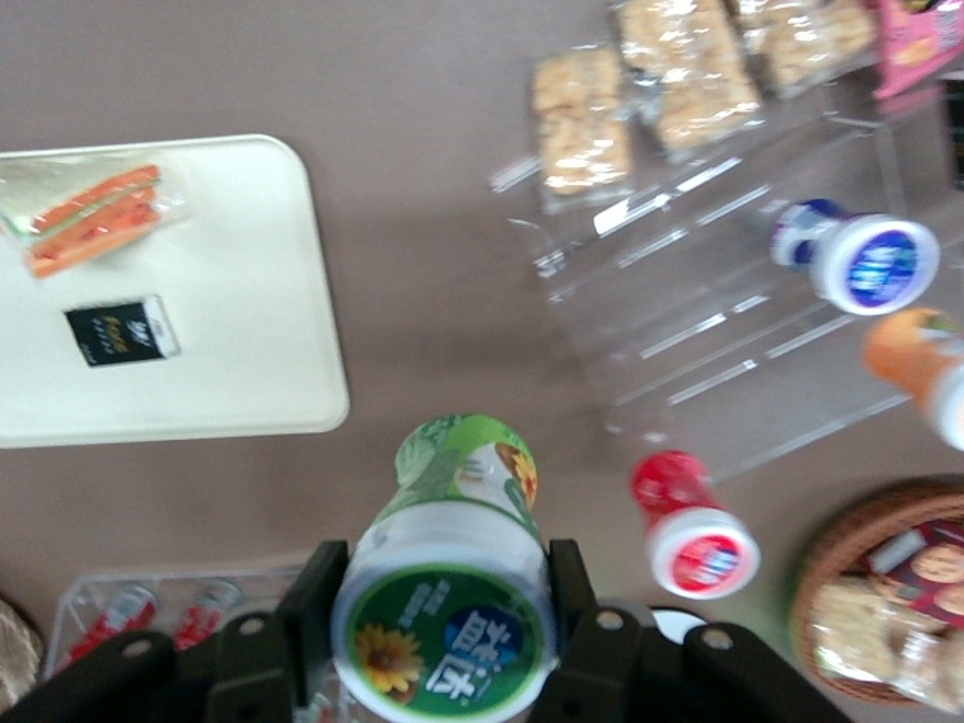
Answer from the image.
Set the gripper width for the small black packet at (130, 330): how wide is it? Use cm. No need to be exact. 5cm
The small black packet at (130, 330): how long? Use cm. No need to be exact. 8cm
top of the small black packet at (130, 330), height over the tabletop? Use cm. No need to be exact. 3cm
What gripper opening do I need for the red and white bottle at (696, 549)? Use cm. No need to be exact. 5cm
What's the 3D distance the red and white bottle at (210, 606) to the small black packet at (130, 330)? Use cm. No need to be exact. 33cm
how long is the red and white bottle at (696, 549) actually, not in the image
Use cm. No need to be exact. 9cm
